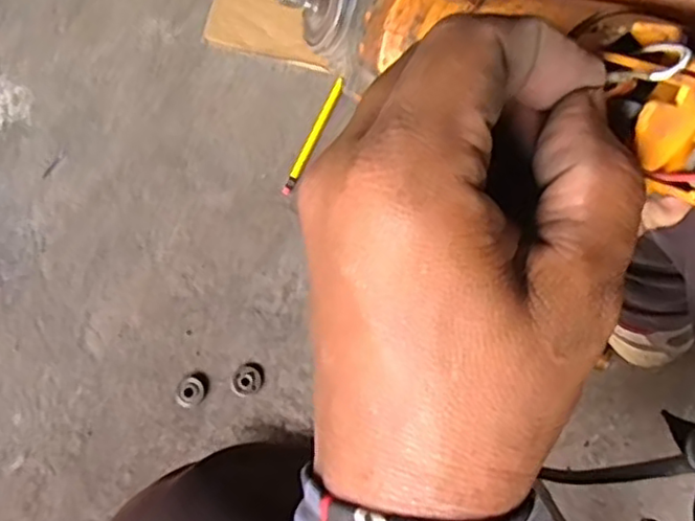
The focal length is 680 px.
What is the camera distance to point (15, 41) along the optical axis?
0.776 m

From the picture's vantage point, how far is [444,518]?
5.69 inches

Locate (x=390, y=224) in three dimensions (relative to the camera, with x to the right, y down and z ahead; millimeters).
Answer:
(9, -7, 140)

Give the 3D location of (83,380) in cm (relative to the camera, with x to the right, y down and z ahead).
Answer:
(-26.8, 12.1, 69.0)

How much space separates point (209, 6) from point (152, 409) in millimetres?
452

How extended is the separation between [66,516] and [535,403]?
63.7cm

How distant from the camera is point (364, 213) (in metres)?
0.143

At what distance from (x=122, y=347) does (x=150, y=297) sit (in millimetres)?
57

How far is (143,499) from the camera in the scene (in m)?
0.244

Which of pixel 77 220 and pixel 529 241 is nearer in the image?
pixel 529 241

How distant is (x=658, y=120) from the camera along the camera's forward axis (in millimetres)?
169

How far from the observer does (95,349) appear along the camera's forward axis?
0.697m

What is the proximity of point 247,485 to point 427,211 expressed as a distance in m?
0.147

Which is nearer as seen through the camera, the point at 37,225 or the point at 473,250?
the point at 473,250

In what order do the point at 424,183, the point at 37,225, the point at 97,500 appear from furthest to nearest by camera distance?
the point at 37,225, the point at 97,500, the point at 424,183

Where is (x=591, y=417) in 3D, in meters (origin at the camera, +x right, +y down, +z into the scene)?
(0.245, 0.158, 0.684)

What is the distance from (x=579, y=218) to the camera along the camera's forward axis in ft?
0.509

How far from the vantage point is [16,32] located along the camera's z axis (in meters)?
0.778

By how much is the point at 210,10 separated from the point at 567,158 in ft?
2.294

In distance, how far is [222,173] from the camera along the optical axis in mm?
737

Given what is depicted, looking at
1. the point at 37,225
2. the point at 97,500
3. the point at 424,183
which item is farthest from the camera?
the point at 37,225

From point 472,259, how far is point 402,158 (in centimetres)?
2.5

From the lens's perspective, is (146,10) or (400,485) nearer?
(400,485)
